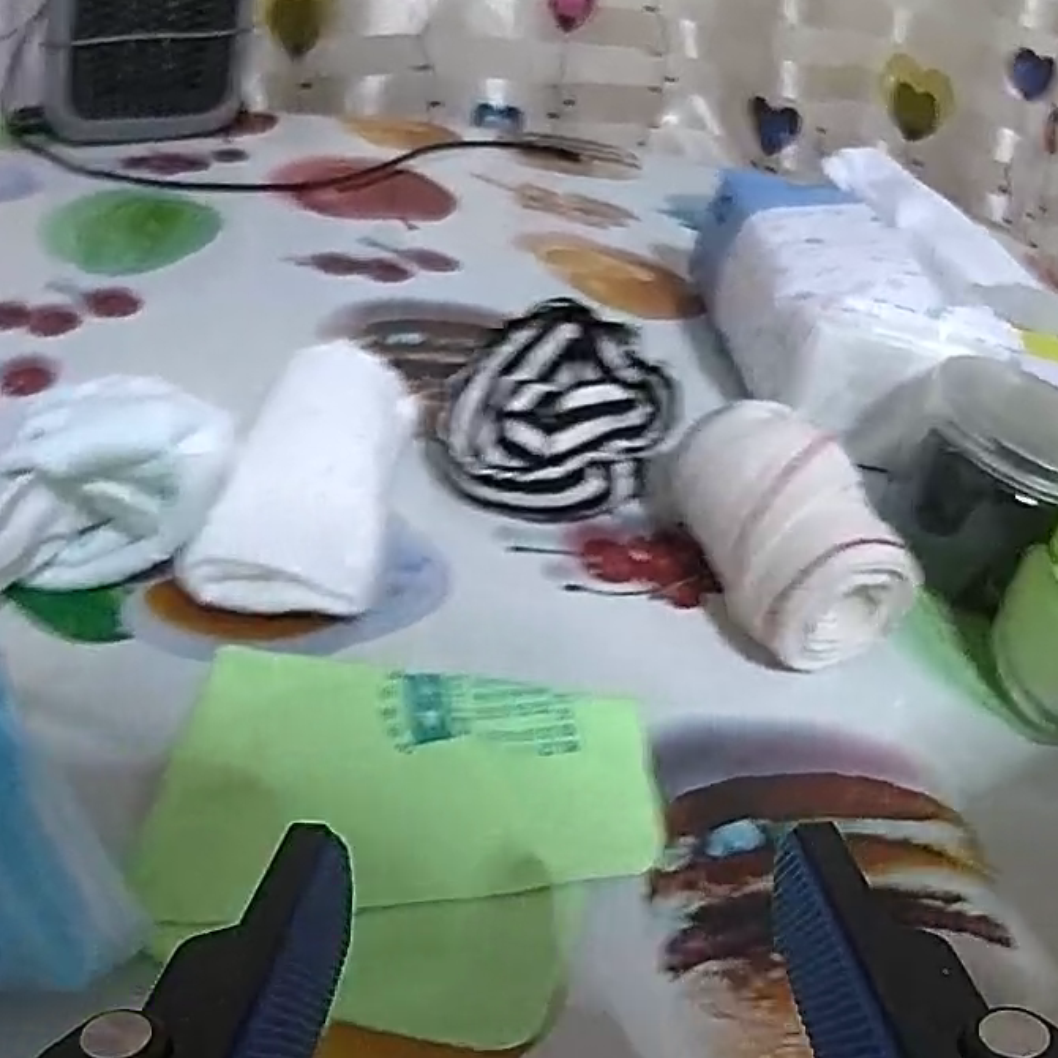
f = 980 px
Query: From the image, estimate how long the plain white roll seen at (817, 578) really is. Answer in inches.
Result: 3.0 inches.
